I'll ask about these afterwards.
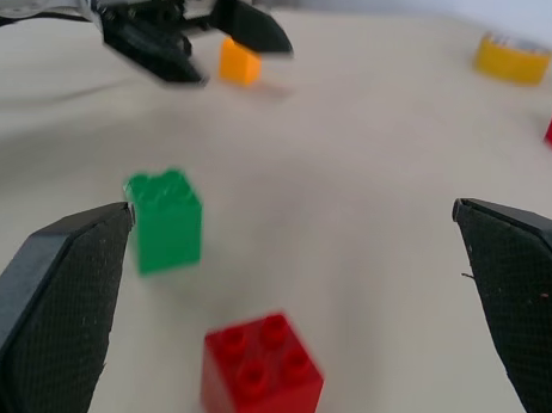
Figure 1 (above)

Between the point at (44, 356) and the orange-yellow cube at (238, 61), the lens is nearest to the point at (44, 356).
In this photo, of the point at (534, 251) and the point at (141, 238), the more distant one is the point at (141, 238).
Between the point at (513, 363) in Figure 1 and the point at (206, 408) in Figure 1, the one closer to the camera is the point at (513, 363) in Figure 1.
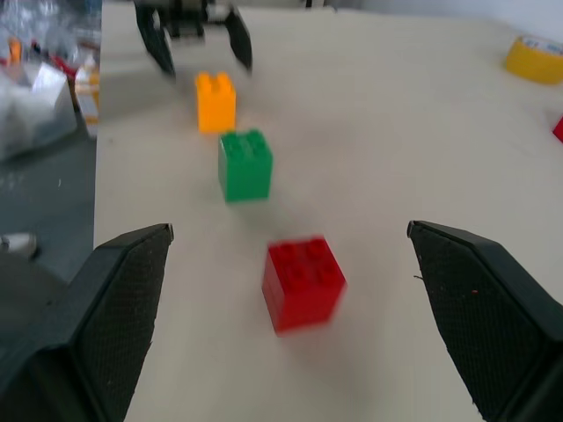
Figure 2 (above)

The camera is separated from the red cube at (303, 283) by 153 millimetres.
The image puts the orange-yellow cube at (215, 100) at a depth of 283 millimetres.
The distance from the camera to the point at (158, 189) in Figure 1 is 224 millimetres.
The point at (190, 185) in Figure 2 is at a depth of 252 millimetres.
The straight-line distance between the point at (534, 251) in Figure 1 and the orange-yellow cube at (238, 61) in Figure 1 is 392 millimetres.
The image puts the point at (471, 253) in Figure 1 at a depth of 100 millimetres.
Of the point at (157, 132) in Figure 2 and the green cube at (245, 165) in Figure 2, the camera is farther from the point at (157, 132) in Figure 2.
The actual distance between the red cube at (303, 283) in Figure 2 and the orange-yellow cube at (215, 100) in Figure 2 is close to 188 millimetres.
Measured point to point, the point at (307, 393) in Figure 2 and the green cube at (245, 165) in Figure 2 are 134 millimetres apart.
